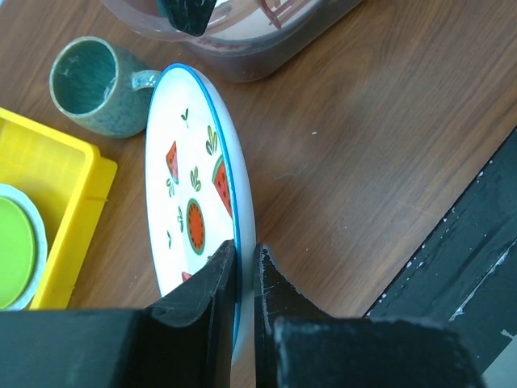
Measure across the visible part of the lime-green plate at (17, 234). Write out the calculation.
True span ≈ 11.6 cm
Opposite edges: (17, 205), (17, 298)
Apparent span = 298 - 205 = 93 px
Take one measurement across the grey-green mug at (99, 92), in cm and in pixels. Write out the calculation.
True span ≈ 9.6 cm
Opposite edges: (85, 127), (119, 47)
Apparent span = √((119 - 85)² + (127 - 47)²) = 87 px
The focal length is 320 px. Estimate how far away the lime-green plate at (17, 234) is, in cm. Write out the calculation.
Depth = focal length × true span / apparent span = 320 × 11.6 / 93 = 39.9 cm
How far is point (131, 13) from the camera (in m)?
0.240
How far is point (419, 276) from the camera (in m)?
0.319
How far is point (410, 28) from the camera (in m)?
0.341
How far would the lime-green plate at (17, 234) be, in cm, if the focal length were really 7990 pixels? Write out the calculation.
Depth = focal length × true span / apparent span = 7990 × 11.6 / 93 = 996.6 cm
